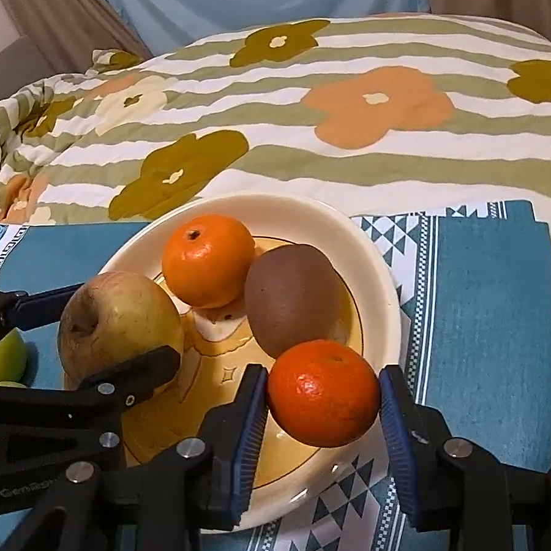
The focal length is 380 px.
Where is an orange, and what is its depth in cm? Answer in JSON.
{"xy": [324, 395], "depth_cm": 10.5}
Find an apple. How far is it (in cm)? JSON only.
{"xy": [120, 315], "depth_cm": 15.7}
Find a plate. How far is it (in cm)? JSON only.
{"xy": [219, 345], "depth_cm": 21.2}
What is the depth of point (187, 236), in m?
0.20
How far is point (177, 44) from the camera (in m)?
1.32
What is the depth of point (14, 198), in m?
0.82
